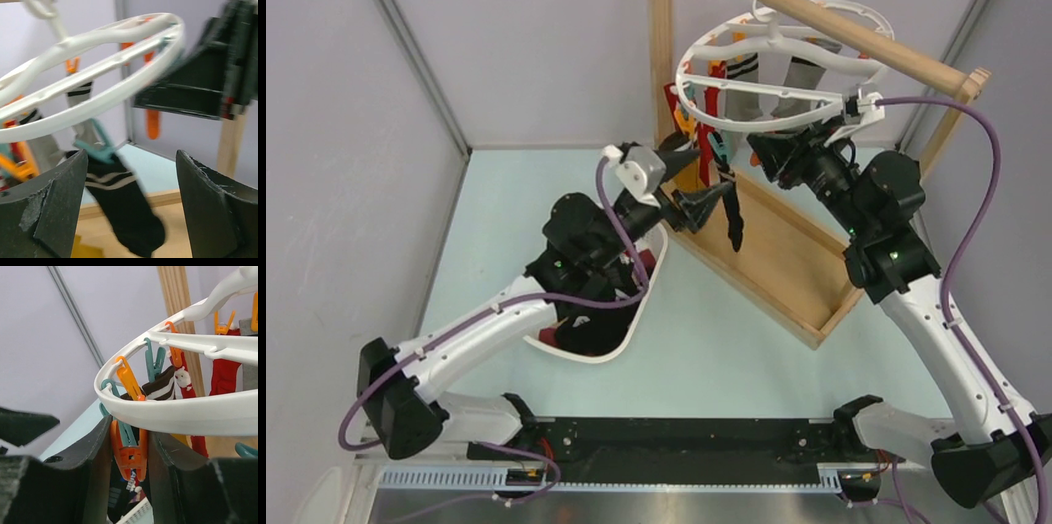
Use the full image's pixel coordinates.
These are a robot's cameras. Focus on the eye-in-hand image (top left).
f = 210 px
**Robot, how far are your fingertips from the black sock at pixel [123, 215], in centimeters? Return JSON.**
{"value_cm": 15.4}

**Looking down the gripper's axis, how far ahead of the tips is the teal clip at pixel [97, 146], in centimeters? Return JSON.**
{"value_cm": 6.1}

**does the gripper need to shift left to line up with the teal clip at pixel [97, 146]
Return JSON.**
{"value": true}

